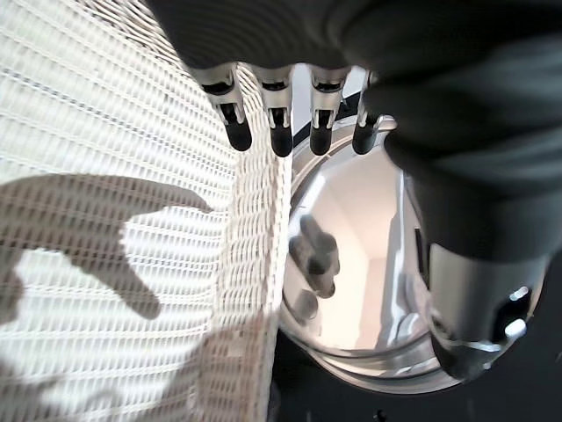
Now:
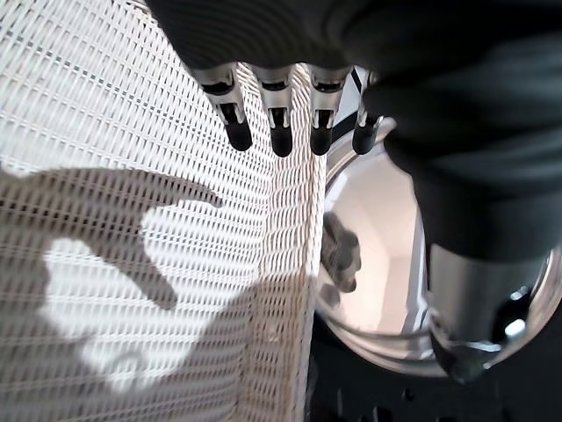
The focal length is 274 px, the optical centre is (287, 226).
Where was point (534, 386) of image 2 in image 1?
[511, 404]
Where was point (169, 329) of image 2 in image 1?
[104, 362]
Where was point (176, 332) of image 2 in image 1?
[112, 366]
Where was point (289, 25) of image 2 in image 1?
on the gripper
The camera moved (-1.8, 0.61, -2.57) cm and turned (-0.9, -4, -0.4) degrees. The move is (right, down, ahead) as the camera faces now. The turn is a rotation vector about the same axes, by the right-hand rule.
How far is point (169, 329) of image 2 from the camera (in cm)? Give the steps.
In image 1: (104, 362)
Lens distortion: small
With the camera's turn undone = (104, 362) rotated by (0.9, 4, 0.4) degrees = (131, 350)
Disparity in x = 131 - 169 = -38 px
Pixels from centre = 131 - 287 = -156 px
Depth = (focal length * move right - pixels from centre * move ahead) / disparity = (274 * (-1.8) - (-156) * (-2.57)) / (-38) = (-493.2 - 400.92) / (-38) = -894.12 / (-38) = 23.5 cm
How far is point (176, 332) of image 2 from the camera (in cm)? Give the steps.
In image 1: (112, 366)
Lens distortion: small
With the camera's turn undone = (112, 366) rotated by (0.9, 4, 0.4) degrees = (138, 354)
Disparity in x = 138 - 176 = -38 px
Pixels from centre = 138 - 287 = -149 px
Depth = (focal length * move right - pixels from centre * move ahead) / disparity = (274 * (-1.8) - (-149) * (-2.57)) / (-38) = (-493.2 - 382.93) / (-38) = -876.13 / (-38) = 23.1 cm
